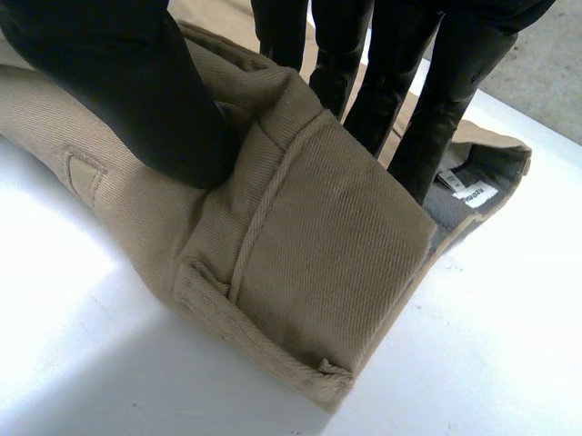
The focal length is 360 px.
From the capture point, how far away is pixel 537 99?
593 mm

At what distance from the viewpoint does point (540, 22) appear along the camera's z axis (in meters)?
0.56

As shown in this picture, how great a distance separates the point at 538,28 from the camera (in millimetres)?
560

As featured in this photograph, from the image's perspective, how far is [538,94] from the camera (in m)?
0.59

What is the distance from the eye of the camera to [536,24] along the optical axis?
22.01 inches

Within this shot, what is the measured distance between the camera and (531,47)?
573 millimetres

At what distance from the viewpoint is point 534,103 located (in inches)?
23.55

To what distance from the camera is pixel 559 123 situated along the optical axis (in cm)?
58.7

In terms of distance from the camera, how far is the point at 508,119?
0.57m
